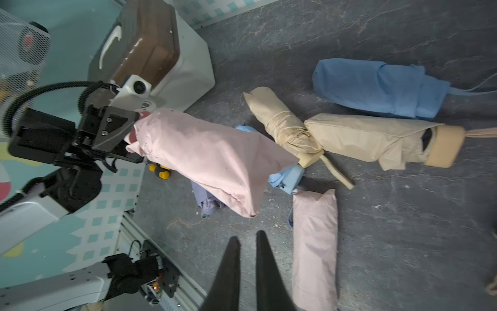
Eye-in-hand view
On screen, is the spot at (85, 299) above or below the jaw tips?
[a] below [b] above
a
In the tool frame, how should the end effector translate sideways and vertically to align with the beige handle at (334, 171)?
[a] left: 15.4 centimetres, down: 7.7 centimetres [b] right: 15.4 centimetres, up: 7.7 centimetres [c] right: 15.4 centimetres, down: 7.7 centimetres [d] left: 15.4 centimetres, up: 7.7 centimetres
c
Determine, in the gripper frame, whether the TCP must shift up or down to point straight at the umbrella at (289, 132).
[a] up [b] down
b
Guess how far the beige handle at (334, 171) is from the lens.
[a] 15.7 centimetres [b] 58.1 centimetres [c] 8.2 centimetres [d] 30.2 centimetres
d
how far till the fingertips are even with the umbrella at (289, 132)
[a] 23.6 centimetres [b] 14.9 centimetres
a
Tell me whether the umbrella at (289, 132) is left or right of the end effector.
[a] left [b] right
b
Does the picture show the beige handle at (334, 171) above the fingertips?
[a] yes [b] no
a
